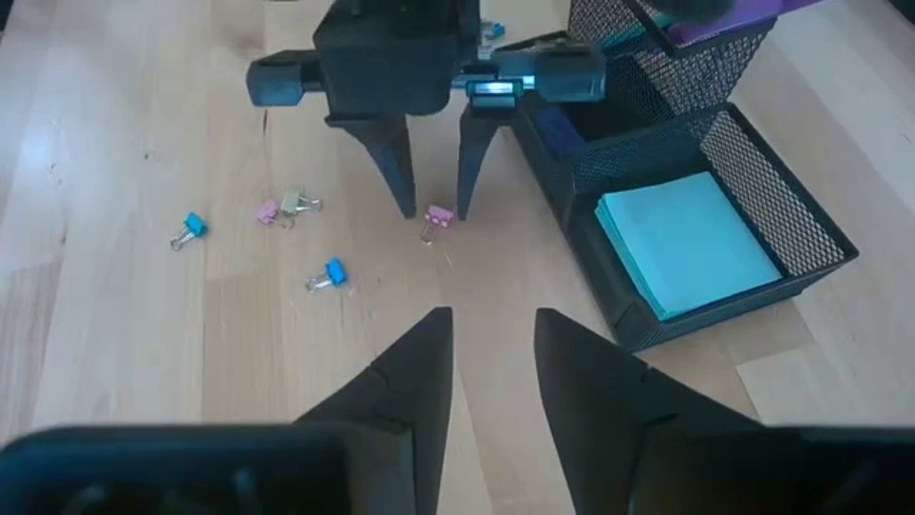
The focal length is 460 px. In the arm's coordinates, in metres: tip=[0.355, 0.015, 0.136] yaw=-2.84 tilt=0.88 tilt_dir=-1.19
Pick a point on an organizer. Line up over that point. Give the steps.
Organizer: pixel (715, 188)
Where the gripper would land: (506, 431)
Offset right in the picture ≈ 0.132 m
Offset up in the picture ≈ 0.134 m
Picture right, in the arm's axes = (cos(yaw), sin(yaw)) = (cos(-2.84), sin(-2.84)) = (-0.955, -0.297)
Picture up, in the arm's axes = (-sin(yaw), cos(yaw)) = (0.297, -0.955)
Move = offset right × picture right + offset up × picture up = 0.132 × (-0.955, -0.297) + 0.134 × (0.297, -0.955) = (-0.086, -0.167) m
Target = tip + move = (0.355, 0.015) + (-0.086, -0.167) = (0.269, -0.152) m
Length of the move = √((-0.086)² + (-0.167)²) = 0.188 m
Lined up to begin with (within 0.02 m)? 0.188 ≥ 0.02, so no
